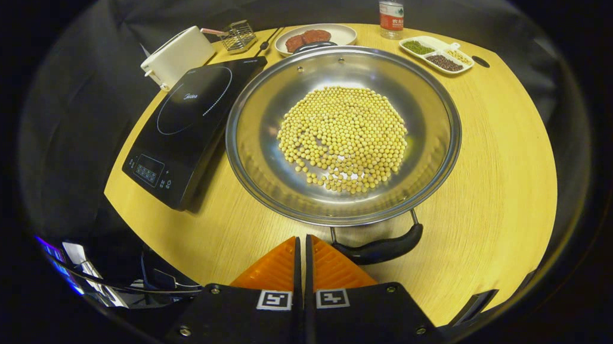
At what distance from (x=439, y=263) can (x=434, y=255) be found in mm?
15

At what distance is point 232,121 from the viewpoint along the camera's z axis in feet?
0.706

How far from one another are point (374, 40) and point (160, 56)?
0.568m

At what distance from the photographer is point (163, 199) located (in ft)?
0.714

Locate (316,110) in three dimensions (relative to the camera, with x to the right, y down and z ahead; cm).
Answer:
(1.6, -10.1, 26.5)

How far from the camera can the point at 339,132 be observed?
245 millimetres

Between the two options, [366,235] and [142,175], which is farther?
[142,175]

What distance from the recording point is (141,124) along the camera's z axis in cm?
40.2

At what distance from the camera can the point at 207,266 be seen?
0.711 feet

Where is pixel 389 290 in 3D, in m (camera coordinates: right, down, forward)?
(0.039, 0.063, 0.066)

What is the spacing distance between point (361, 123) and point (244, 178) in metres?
0.171

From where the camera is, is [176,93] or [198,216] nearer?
[198,216]

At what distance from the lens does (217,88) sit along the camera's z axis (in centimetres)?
29.4

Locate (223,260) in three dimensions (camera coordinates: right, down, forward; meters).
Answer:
(-0.111, 0.141, 0.218)

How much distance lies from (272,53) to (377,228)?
0.502 m

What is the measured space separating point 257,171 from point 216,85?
238 mm

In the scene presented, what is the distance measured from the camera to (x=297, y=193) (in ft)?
0.697

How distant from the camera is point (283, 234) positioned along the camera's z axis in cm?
22.0

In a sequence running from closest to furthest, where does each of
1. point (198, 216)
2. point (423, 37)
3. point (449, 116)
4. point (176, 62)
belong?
point (449, 116) < point (198, 216) < point (423, 37) < point (176, 62)

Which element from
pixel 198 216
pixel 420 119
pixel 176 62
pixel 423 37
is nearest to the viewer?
pixel 420 119

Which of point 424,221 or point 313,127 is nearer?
point 424,221

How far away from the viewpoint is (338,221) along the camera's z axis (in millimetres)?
155

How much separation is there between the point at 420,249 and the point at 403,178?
0.321 feet
